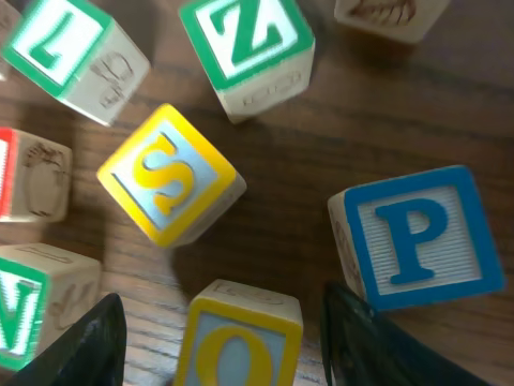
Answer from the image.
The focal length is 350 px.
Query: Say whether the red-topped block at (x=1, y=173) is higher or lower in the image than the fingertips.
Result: In the image, the red-topped block at (x=1, y=173) appears higher than the fingertips.
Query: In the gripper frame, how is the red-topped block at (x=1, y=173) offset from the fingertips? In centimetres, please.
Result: Go 6.6 cm left, 3.2 cm up and 2.7 cm forward.
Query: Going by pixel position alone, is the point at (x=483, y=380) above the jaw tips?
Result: Nope.
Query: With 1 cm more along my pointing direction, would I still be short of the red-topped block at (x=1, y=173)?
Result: Yep.
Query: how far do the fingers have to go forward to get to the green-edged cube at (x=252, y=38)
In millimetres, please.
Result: 32 mm along the approach axis.
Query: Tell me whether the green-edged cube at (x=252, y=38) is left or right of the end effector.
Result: That's right.
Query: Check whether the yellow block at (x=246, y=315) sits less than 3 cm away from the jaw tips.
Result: Yep.
